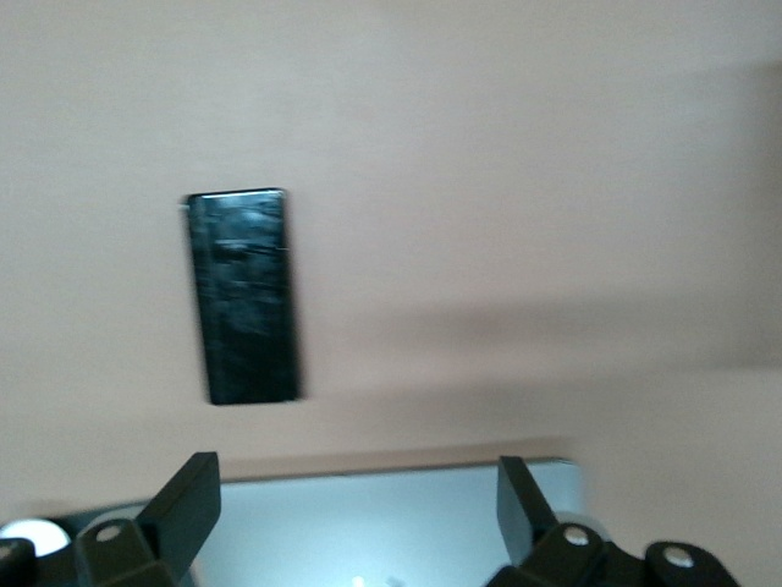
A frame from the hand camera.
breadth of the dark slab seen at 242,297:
0.07 m.
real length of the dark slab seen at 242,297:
0.16 m.
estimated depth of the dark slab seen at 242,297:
0.35 m.
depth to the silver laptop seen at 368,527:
0.38 m.
